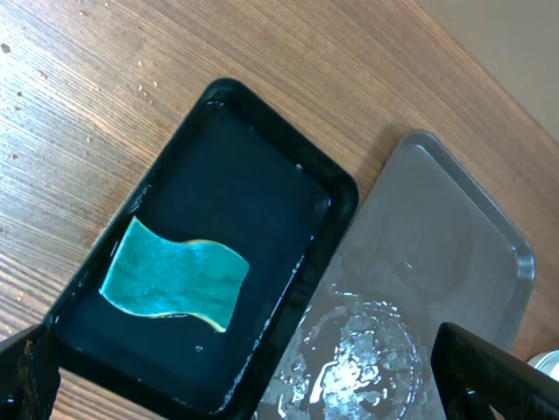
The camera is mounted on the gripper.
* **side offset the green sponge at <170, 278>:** left 62 millimetres
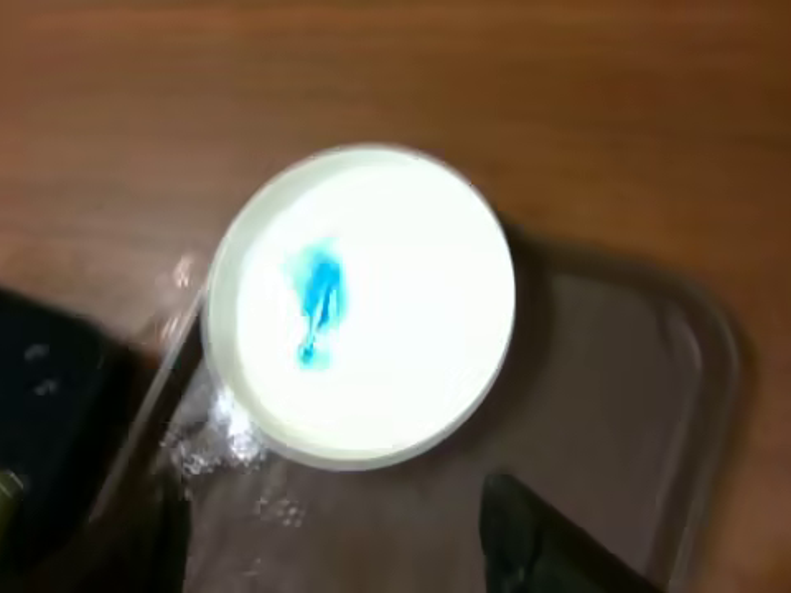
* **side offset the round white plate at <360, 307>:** right 14 millimetres
